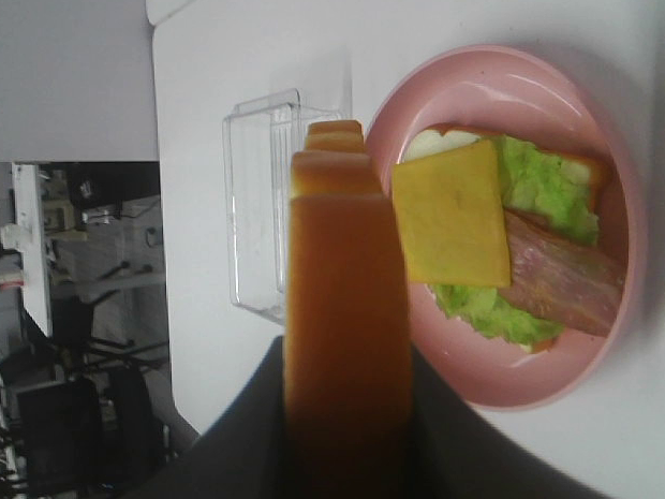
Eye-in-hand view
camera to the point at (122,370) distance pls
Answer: 2.377 m
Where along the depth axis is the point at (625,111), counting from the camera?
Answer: 0.270 m
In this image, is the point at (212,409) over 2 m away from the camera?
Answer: Nope
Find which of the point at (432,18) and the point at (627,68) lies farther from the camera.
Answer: The point at (432,18)
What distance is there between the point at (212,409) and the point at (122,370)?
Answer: 1.827 m
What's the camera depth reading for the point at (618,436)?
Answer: 0.291 m
